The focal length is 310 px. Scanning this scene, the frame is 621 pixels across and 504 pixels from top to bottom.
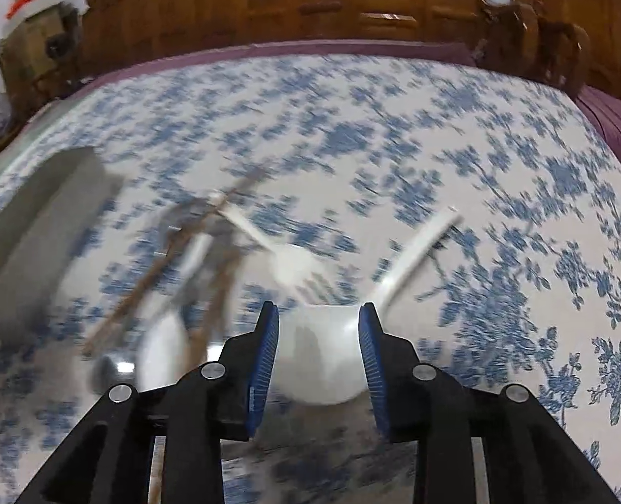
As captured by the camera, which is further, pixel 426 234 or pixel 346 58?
pixel 346 58

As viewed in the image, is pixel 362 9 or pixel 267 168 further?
pixel 362 9

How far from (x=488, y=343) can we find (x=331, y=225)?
130mm

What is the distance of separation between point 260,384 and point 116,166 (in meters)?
0.349

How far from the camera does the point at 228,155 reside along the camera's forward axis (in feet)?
0.955

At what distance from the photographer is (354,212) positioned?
0.224 metres

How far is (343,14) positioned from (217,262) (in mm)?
1106

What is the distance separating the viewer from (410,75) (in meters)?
0.391

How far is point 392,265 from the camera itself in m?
0.180

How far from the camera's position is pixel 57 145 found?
421mm

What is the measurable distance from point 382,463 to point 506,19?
0.825 meters

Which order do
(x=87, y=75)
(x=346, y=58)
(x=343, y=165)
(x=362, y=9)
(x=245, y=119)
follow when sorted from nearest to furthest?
(x=343, y=165), (x=245, y=119), (x=346, y=58), (x=362, y=9), (x=87, y=75)

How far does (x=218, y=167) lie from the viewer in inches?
10.99

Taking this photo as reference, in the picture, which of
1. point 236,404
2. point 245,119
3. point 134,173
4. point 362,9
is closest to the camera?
point 236,404

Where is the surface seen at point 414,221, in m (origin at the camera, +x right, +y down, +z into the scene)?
(0.074, -0.021, 0.213)

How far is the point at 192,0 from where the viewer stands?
966 millimetres

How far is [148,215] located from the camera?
0.248 m

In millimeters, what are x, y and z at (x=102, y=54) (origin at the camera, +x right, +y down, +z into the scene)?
(-1209, -1110, 1224)

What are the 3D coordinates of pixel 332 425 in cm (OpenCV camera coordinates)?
(1.0, 8.5, 13.7)

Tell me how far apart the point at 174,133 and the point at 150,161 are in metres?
0.061

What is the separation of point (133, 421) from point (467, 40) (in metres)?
1.214

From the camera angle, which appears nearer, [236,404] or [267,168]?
[236,404]

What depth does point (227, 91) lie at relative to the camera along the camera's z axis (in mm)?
411
